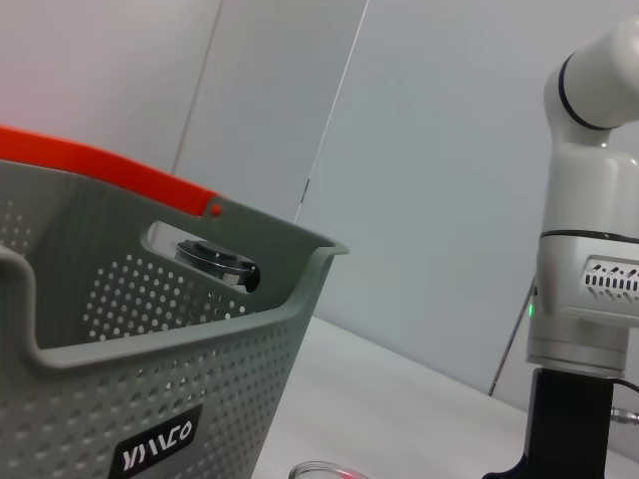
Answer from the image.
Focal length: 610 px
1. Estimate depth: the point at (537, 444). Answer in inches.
16.8 inches
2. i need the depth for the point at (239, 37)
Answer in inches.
27.7 inches
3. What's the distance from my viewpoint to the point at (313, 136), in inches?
38.7 inches
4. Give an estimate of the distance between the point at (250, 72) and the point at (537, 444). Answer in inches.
20.7 inches
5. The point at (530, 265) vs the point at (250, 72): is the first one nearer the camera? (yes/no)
no
